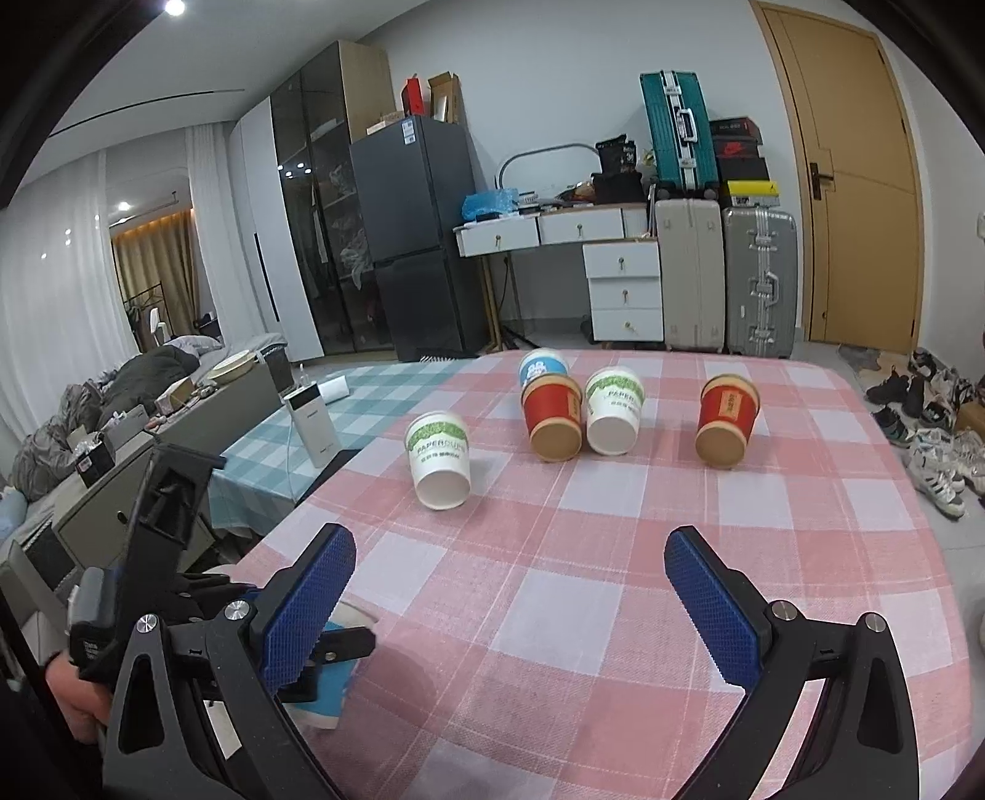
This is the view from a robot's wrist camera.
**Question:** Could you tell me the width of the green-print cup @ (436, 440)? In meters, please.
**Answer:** The green-print cup @ (436, 440) is roughly 0.057 meters across.

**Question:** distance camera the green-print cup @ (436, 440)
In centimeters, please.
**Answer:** Looking through the camera, the green-print cup @ (436, 440) is about 36.4 centimeters away.

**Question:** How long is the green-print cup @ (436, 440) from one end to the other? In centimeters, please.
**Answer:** The actual length of the green-print cup @ (436, 440) is close to 10.2 centimeters.

